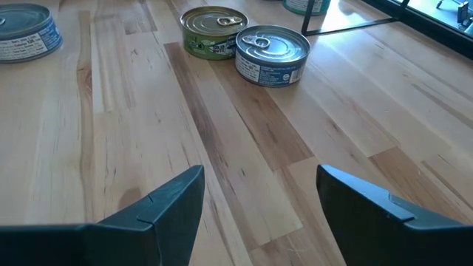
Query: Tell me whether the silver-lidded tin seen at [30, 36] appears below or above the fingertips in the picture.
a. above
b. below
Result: a
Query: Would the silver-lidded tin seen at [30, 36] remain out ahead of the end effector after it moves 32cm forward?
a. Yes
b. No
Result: b
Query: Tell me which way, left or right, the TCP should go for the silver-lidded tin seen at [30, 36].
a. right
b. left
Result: b
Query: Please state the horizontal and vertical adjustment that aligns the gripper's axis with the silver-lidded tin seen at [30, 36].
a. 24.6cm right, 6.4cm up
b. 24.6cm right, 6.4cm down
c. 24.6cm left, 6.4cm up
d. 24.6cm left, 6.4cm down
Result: c
